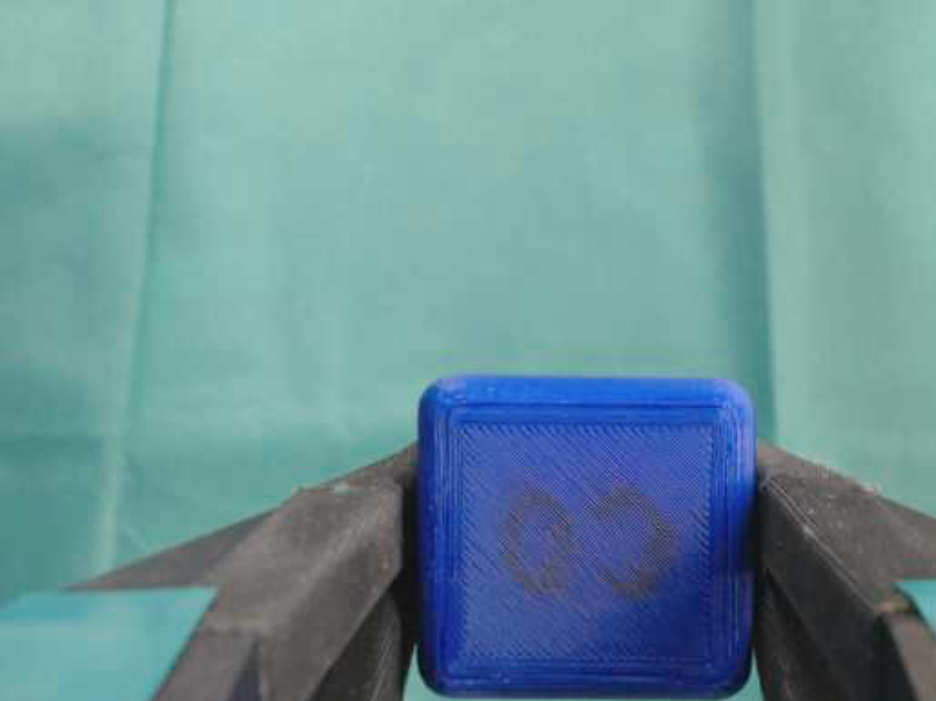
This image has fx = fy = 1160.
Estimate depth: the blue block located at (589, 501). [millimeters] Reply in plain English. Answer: The blue block located at (589, 501) is at a depth of 139 millimeters.
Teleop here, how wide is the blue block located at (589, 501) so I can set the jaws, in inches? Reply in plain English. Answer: The estimated width of the blue block located at (589, 501) is 1.6 inches.
